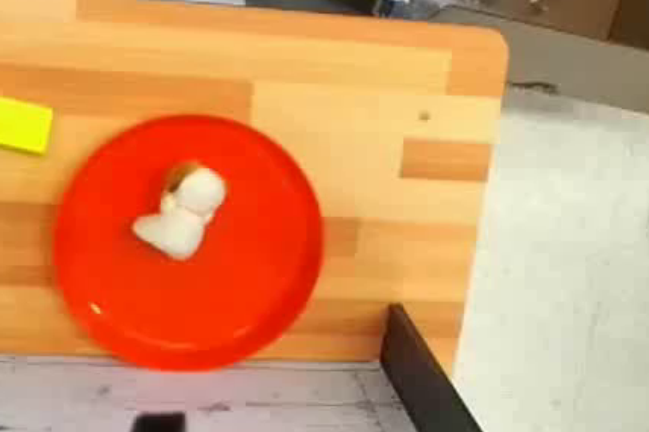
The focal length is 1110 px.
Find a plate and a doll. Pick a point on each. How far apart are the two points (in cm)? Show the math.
Plate: at (255, 290), depth: about 78.2 cm
Doll: at (184, 211), depth: about 72.4 cm
Offset in the image plane: about 6.6 cm
Depth offset = 78.2 - 72.4 = 5.8 cm
Distance = sqrt(offset in the image plane^2 + depth offset^2) = sqrt(6.6^2 + 5.8^2) = 8.8 cm
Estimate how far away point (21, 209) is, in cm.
74.1
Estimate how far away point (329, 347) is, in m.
0.82
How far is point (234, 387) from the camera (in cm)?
77.8
